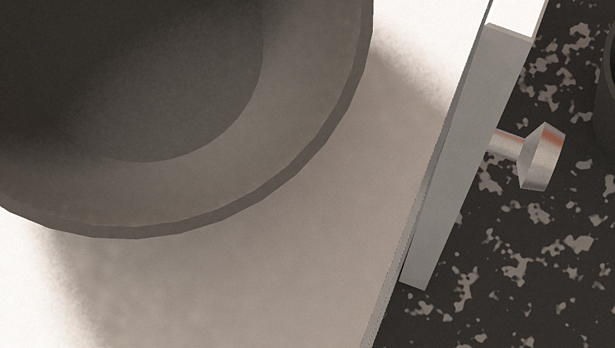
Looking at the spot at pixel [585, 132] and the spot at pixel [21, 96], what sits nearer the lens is the spot at pixel [21, 96].
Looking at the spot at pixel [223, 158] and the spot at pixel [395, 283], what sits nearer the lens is the spot at pixel [223, 158].
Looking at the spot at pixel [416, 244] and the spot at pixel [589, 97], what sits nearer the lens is the spot at pixel [416, 244].
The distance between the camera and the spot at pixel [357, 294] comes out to 394 mm.
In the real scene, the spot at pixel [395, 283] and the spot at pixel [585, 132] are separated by 131 mm, point to point.
